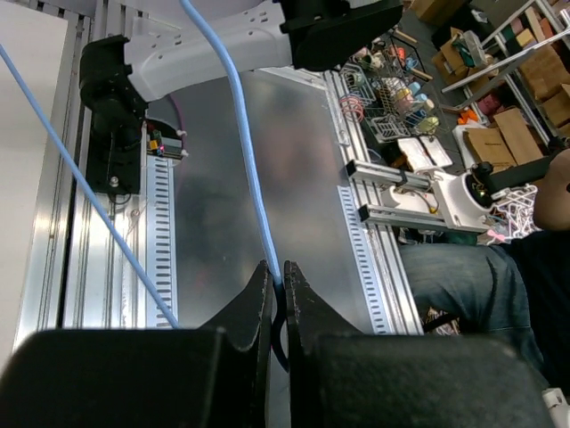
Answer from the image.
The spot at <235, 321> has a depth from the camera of 8 centimeters.
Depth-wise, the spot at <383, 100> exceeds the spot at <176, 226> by 185 centimeters.
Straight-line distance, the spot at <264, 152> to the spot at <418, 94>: 209 centimeters.
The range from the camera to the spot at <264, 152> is 66 centimeters.
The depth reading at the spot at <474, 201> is 80 centimeters.
